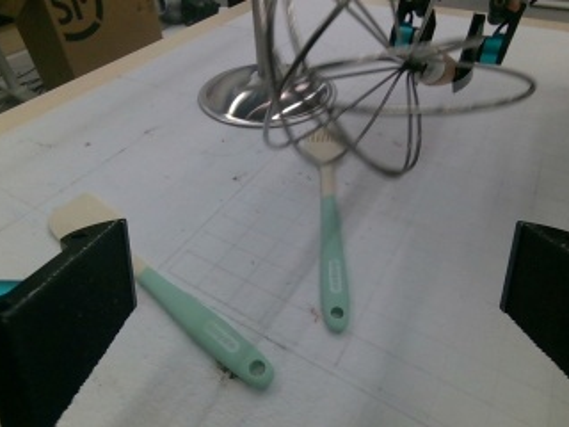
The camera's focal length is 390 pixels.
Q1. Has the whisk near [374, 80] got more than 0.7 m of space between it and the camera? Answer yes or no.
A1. No

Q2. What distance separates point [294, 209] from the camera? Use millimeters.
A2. 285 mm from the camera.

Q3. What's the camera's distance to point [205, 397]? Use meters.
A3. It's about 0.188 m away.

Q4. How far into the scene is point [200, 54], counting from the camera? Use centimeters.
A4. Its depth is about 50.4 cm.

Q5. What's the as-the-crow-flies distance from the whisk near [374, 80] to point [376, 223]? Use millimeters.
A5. About 230 mm apart.

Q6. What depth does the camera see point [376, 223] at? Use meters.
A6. I'd say 0.271 m.

